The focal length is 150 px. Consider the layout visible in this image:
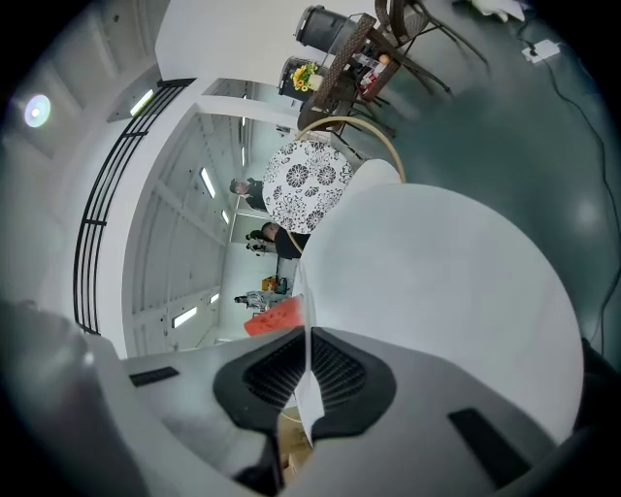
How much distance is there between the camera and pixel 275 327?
13.1 centimetres

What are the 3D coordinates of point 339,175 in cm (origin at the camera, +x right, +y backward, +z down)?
(10.5, -51.0, -29.1)

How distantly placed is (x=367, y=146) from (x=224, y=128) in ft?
13.649

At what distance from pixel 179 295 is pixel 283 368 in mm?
3706

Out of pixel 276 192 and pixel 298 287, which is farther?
pixel 276 192

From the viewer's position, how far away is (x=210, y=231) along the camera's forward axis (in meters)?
3.628

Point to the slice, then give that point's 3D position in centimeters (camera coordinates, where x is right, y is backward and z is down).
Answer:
[275,316], at (-3.5, -13.3, 6.2)

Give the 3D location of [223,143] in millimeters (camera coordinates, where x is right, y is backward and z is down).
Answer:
(-2463, -3212, -3080)

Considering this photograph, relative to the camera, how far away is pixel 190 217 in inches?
99.08

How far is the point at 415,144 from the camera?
2.173 ft

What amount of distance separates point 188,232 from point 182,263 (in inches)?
26.85

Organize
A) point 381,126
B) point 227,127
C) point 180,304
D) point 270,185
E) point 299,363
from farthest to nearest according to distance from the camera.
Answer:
1. point 227,127
2. point 180,304
3. point 381,126
4. point 270,185
5. point 299,363

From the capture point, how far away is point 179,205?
1980 mm

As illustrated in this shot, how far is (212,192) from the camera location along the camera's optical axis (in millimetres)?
2941

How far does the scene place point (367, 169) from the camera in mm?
423

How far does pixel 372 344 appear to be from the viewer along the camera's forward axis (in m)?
0.074

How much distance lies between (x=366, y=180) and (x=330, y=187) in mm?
163

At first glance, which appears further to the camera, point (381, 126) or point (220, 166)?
point (220, 166)
